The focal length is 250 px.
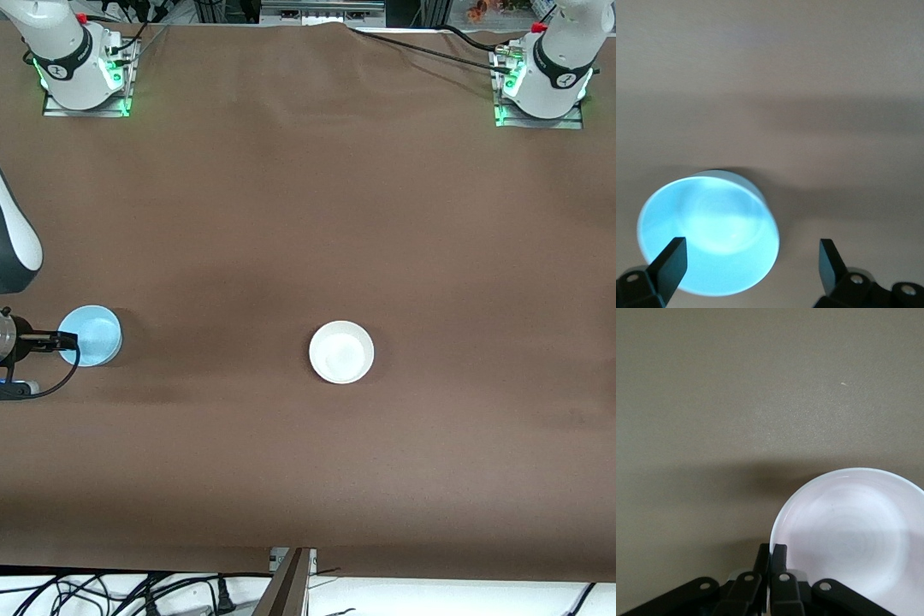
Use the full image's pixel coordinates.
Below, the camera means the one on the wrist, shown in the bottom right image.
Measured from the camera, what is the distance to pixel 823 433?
0.604ft

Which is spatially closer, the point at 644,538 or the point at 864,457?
the point at 864,457

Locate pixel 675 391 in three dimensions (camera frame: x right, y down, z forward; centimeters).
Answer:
(-7.2, -5.4, 19.6)

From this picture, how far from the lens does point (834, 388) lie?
18.2cm

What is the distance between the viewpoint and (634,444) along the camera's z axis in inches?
7.95

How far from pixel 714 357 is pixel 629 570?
18.3cm

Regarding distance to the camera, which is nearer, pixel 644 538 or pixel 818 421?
pixel 818 421

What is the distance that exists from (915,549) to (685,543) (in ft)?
0.564

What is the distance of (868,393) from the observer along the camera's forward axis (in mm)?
179

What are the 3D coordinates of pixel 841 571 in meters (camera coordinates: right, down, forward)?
(0.055, 0.085, 0.188)

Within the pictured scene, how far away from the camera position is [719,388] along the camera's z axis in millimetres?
192

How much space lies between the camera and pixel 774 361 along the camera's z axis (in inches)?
7.31

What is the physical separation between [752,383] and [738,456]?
5.6cm

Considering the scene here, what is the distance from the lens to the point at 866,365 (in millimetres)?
178

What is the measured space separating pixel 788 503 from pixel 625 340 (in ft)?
0.573

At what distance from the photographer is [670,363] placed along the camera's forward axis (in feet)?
0.640

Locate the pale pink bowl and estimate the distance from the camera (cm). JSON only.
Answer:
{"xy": [869, 539], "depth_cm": 18.5}

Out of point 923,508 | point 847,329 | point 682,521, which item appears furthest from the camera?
point 682,521
